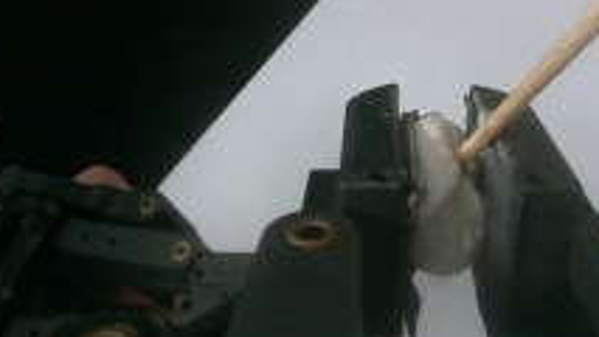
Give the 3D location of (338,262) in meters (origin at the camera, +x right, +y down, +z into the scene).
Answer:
(0.005, 0.010, 0.068)

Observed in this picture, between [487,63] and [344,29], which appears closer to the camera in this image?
[487,63]

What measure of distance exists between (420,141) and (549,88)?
0.199 meters

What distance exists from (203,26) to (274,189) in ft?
2.011

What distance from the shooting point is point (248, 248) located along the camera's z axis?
0.371m

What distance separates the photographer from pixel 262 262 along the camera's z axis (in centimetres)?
6.9

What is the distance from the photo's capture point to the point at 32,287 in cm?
19.1

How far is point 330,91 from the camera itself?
1.298 feet

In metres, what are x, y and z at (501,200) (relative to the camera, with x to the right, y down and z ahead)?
(0.029, 0.005, 0.084)

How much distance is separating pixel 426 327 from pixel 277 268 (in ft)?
0.676

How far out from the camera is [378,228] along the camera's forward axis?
82mm

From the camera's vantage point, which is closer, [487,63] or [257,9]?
[487,63]

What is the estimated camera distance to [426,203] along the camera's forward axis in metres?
0.091

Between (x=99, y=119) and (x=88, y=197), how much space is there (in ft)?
2.596

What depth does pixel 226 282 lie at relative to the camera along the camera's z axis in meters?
0.162

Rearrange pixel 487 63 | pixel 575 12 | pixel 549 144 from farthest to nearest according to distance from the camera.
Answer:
pixel 487 63
pixel 575 12
pixel 549 144

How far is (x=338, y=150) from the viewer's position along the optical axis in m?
0.358
